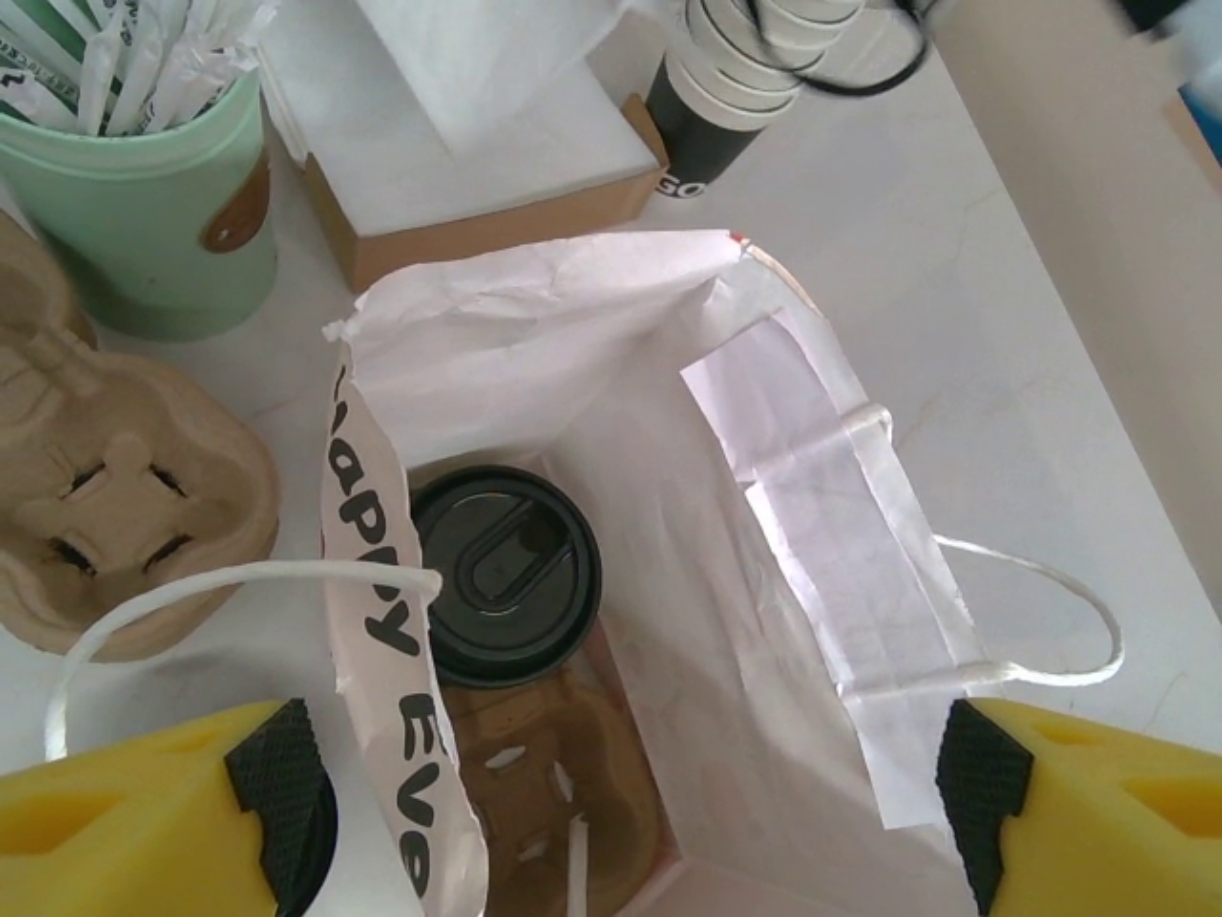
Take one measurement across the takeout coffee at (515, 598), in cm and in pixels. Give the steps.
Real span ≈ 8.5 cm
Endpoints: (496, 467), (527, 681)
Span in the image = √((527 - 496)² + (681 - 467)²) = 216 px
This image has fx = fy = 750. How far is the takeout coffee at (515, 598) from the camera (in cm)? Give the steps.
Distance = focal length · real span / span in the image = 750 · 8.5 / 216 = 29.5 cm
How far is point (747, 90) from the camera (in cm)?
42.5
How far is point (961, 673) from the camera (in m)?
0.204
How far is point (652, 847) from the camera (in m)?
0.373
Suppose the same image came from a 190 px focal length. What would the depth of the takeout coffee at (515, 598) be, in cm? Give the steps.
Distance = focal length · real span / span in the image = 190 · 8.5 / 216 = 7.5 cm
